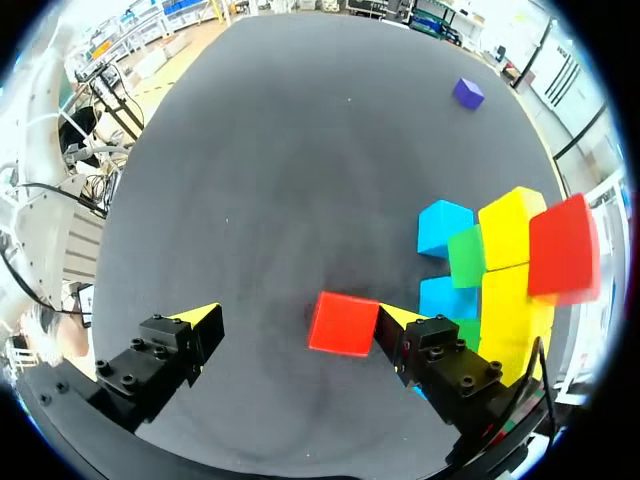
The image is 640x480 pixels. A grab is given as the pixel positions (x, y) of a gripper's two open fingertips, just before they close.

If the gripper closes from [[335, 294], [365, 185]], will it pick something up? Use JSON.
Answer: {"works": false, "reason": "finger_hits_object"}

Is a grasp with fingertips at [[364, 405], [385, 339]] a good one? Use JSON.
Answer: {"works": false, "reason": "misses"}

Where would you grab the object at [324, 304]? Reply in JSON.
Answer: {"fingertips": [[294, 310], [381, 325]]}

